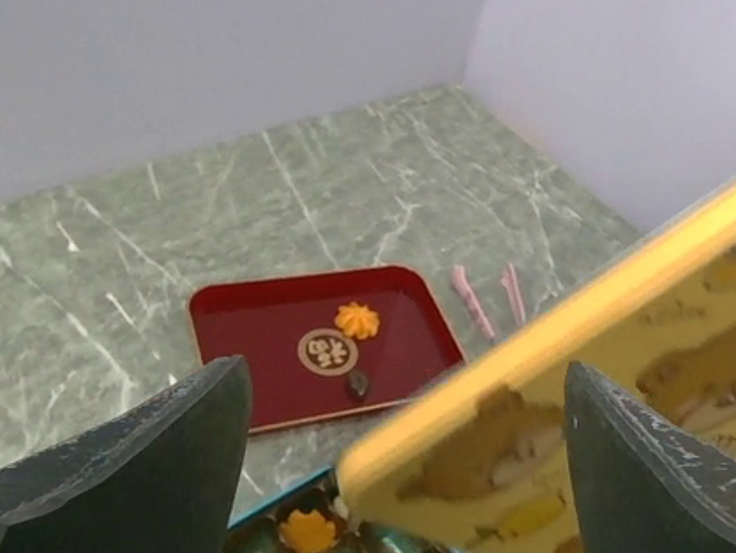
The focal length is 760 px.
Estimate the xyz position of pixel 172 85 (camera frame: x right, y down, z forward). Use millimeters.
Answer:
(-206, -202, 834)

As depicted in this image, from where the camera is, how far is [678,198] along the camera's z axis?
917 mm

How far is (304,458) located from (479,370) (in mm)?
440

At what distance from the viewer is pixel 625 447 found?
97 millimetres

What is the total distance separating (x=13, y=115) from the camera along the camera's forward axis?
744mm

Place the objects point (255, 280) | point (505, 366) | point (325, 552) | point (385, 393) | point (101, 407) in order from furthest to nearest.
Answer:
1. point (255, 280)
2. point (385, 393)
3. point (101, 407)
4. point (325, 552)
5. point (505, 366)

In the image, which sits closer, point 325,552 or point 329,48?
point 325,552

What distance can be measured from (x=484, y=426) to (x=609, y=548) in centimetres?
12.3

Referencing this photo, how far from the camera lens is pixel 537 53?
101.7cm

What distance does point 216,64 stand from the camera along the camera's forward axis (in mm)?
850

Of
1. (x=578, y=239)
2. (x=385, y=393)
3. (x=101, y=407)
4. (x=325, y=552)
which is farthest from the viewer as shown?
(x=578, y=239)

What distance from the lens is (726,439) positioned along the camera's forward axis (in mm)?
283

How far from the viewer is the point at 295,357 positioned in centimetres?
70.9

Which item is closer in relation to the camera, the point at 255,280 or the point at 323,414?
the point at 323,414

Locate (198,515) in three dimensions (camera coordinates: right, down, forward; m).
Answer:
(-0.026, 0.037, 0.119)

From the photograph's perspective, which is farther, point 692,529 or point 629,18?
point 629,18

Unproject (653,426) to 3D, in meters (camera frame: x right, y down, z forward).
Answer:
(0.040, 0.021, 0.103)

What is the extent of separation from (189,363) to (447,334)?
0.796 feet

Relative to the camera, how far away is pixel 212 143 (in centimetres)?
91.9

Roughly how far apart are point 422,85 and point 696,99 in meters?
0.39

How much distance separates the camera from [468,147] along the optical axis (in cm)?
101.8

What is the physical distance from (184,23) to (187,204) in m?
0.18
